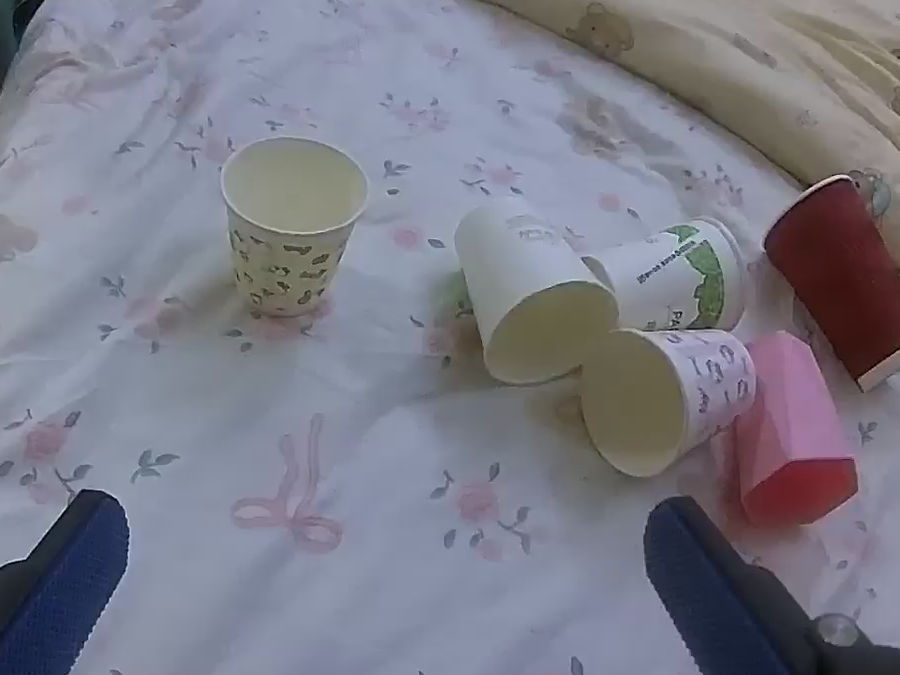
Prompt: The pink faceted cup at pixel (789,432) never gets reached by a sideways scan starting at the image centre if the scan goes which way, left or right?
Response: left

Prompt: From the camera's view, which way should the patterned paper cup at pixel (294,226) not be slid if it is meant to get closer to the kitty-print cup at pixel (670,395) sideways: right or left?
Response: left

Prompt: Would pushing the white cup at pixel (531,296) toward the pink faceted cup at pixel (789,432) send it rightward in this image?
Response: yes

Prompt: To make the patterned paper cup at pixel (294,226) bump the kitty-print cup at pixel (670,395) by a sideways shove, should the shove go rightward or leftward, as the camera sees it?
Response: rightward

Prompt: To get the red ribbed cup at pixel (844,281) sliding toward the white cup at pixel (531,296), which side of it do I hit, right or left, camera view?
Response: right

